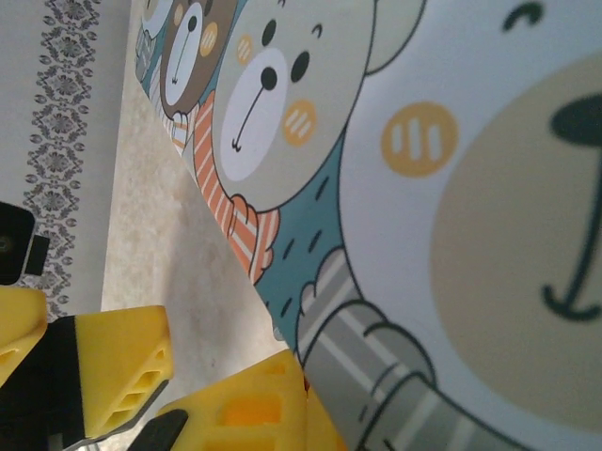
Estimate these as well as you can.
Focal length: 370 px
further back: the spot at (142,256) or the spot at (41,210): the spot at (41,210)
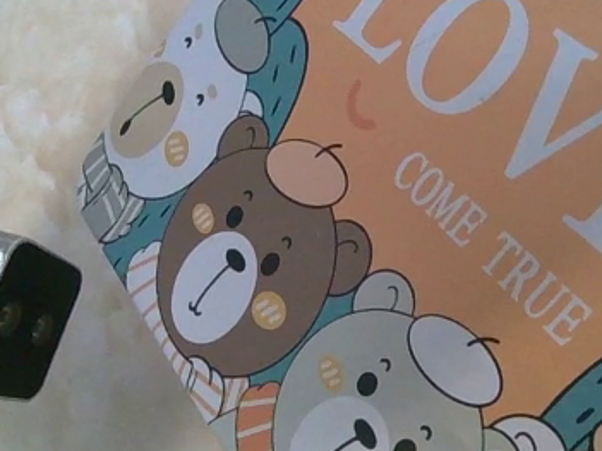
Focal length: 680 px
further back: the spot at (72,84) or the spot at (194,287): the spot at (72,84)
